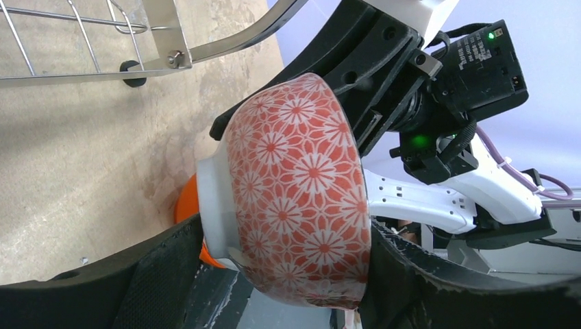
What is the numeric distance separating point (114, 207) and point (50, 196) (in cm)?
5.0

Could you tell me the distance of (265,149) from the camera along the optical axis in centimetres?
10.0

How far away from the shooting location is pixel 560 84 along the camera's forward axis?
537 millimetres

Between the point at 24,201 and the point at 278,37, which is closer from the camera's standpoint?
the point at 24,201

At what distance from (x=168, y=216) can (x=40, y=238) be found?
11.4cm

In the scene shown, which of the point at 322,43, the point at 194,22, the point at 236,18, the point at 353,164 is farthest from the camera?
the point at 236,18

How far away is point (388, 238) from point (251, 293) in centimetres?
37.4

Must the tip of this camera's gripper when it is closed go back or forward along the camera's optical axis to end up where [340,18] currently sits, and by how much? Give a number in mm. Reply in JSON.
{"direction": "forward", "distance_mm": 29}

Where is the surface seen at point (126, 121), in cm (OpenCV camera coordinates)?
(-15.2, -4.1, 26.3)

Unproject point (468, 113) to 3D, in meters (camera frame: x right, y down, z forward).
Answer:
(0.150, -0.046, 0.251)

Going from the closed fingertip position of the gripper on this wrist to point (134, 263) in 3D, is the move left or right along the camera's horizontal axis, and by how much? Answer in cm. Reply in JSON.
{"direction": "left", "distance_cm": 3.3}

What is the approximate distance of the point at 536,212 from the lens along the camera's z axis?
15.21 inches

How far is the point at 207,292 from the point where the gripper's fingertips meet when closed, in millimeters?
239

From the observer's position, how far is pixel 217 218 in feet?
0.360

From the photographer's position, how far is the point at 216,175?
0.111 metres

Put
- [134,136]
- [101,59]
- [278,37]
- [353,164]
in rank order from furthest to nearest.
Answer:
[278,37], [134,136], [101,59], [353,164]

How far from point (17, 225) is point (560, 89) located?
0.781 meters

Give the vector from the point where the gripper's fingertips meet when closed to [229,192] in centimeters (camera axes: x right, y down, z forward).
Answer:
(-1.6, -1.6, -4.2)

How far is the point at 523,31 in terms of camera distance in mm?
512

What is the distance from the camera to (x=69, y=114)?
8.56 inches

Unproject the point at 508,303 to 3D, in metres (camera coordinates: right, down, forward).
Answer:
(0.026, 0.017, 0.036)

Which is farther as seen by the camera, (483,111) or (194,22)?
(194,22)

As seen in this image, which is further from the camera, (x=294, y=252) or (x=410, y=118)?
(x=410, y=118)

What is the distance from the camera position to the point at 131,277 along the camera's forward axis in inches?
2.81

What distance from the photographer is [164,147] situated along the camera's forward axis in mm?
302

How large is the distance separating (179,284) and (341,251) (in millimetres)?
53

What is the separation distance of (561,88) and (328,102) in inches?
26.06
